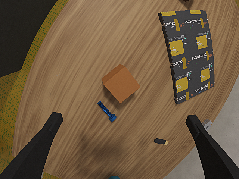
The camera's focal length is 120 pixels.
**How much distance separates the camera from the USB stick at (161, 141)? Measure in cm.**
29.8 centimetres

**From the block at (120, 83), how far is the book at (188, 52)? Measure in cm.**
16.8 centimetres

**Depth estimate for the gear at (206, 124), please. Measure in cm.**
31.3 centimetres

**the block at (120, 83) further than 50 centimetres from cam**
no

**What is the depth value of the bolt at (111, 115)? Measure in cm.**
24.1 centimetres

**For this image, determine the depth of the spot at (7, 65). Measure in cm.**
51.5 centimetres

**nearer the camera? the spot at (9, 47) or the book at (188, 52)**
the book at (188, 52)

